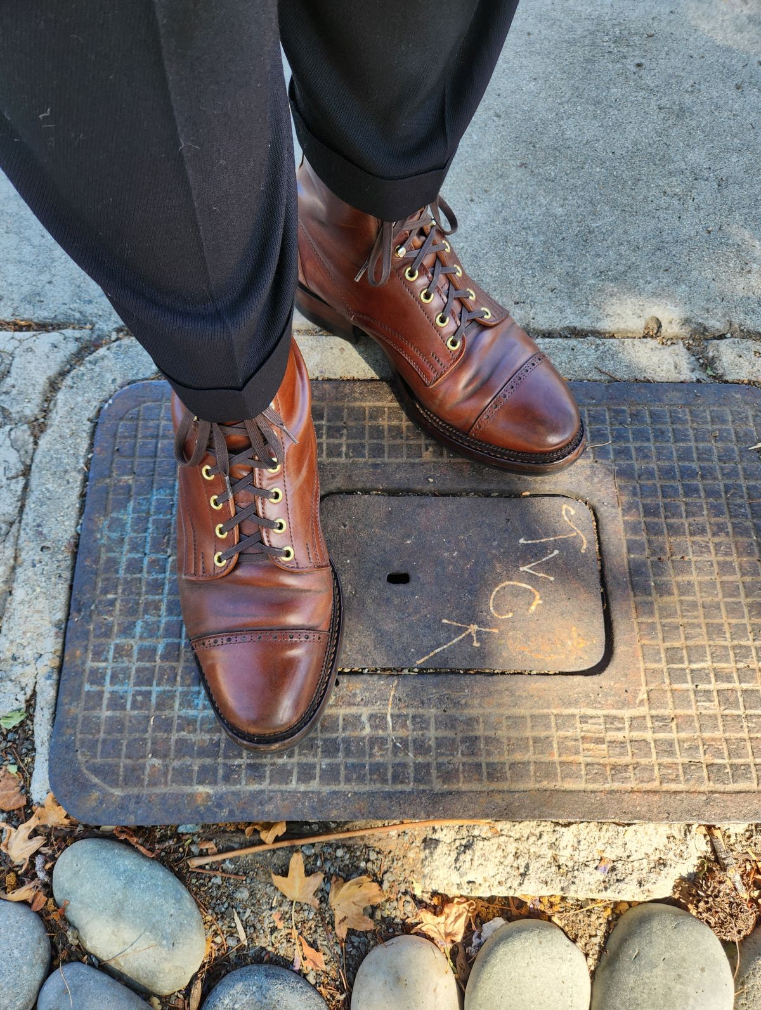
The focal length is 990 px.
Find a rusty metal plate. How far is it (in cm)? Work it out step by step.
Position in the image: (468, 582)
Opposite edges: (337, 567), (602, 599)
Span in pixels = sqrt((602 - 337)^2 + (599 - 567)^2) = 267 px
Actual span ≈ 20.3 cm
Distance from the camera = focal length * actual span / span in pixels = 990 * 20.3 / 267 = 75.3 cm
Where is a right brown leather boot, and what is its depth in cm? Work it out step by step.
Position in the image: (257, 567)
Opposite edges: (272, 749), (293, 342)
Span in pixels = sqrt((293 - 272)^2 + (749 - 342)^2) = 408 px
Actual span ≈ 27.9 cm
Distance from the camera = focal length * actual span / span in pixels = 990 * 27.9 / 408 = 67.7 cm
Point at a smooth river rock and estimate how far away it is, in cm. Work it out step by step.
Position in the image: (131, 913)
Opposite edges: (66, 848), (190, 976)
Span in pixels = sqrt((190 - 66)^2 + (976 - 848)^2) = 178 px
Actual span ≈ 11.9 cm
Distance from the camera = focal length * actual span / span in pixels = 990 * 11.9 / 178 = 66.2 cm
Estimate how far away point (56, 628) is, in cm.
73.6
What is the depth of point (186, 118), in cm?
46.7
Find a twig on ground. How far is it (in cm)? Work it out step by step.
Position in the image: (333, 838)
Opposite edges: (188, 860), (488, 820)
Span in pixels = sqrt((488 - 188)^2 + (860 - 820)^2) = 303 px
Actual span ≈ 21.3 cm
Distance from the camera = focal length * actual span / span in pixels = 990 * 21.3 / 303 = 69.6 cm
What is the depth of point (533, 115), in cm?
101.3
